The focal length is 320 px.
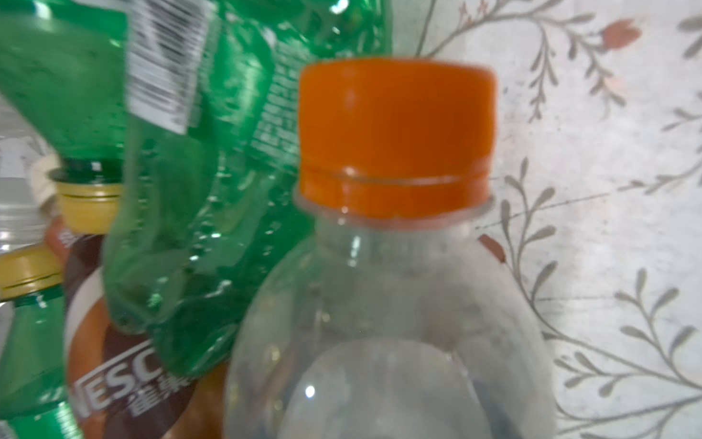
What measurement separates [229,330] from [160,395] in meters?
0.044

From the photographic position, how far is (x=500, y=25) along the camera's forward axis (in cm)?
8.2

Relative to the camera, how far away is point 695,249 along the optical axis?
2.92 inches

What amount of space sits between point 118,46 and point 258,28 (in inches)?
1.60

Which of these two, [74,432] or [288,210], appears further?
[74,432]

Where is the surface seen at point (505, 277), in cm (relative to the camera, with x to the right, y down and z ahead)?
(4.9, 1.7, 9.7)

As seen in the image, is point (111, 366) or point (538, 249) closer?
point (538, 249)

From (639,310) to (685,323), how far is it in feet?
0.035

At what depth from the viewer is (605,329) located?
8.8 cm

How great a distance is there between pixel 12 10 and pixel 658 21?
15.0 centimetres

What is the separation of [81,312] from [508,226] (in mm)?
153

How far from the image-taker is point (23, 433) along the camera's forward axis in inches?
5.88

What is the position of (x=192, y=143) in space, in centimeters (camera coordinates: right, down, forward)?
(-4.0, -1.8, 8.6)

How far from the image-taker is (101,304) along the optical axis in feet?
0.422

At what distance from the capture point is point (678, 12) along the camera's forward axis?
0.065 metres

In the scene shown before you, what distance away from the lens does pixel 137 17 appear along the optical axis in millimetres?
76

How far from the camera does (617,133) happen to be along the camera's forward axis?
0.076 metres

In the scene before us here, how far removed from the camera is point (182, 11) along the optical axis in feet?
0.254

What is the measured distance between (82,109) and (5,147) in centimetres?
17.5

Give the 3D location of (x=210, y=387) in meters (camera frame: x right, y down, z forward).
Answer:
(-0.051, 0.058, 0.126)

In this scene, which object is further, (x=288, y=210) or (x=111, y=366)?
(x=111, y=366)

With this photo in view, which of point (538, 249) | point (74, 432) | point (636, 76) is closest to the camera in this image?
point (636, 76)

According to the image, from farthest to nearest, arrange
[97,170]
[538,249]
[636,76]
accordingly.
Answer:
[97,170], [538,249], [636,76]
